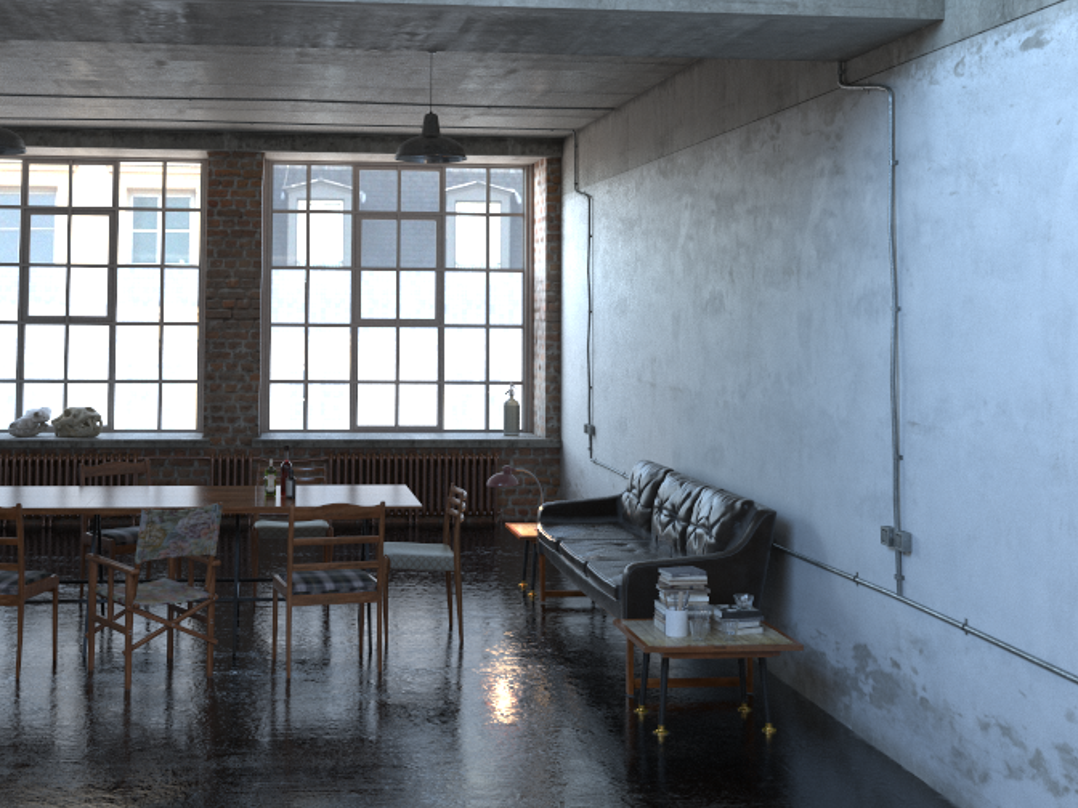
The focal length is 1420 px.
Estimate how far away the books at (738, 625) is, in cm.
746.7
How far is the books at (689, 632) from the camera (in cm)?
747.9
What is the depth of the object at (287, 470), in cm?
933.4
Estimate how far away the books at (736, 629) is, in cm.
746.0
